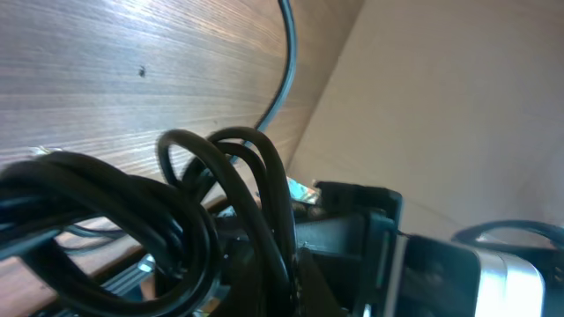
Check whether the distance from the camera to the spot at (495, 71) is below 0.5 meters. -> no
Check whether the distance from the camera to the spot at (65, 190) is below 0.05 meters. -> no
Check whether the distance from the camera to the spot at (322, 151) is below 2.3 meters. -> yes
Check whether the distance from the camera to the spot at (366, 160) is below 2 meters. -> yes
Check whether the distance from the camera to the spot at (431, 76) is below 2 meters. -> yes
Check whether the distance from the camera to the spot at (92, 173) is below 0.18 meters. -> yes
